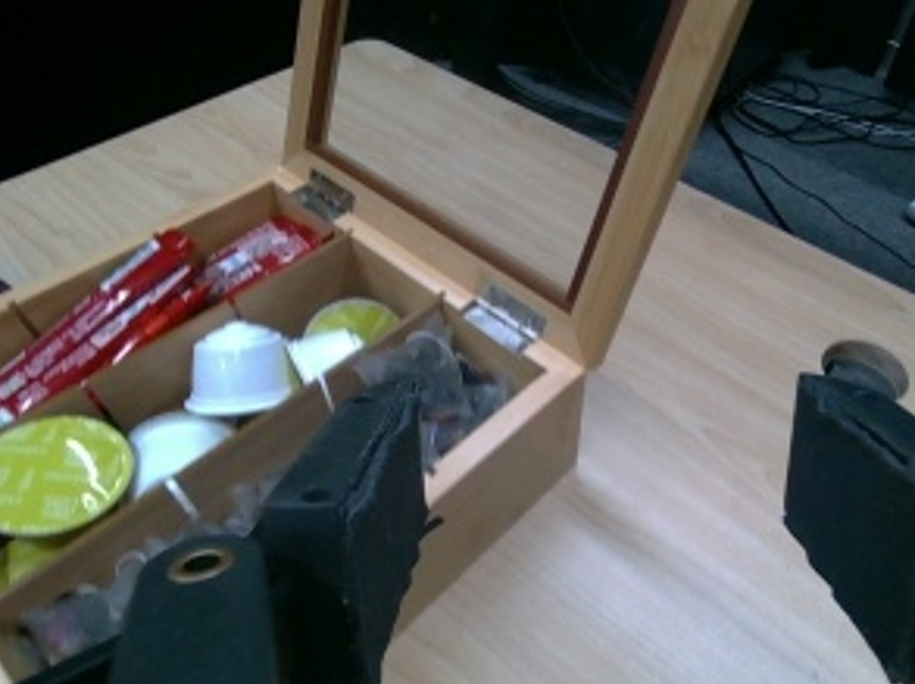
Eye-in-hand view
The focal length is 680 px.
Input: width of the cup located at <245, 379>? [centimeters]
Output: 4.0 centimetres
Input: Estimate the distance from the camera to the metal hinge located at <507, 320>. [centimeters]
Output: 31.1 centimetres
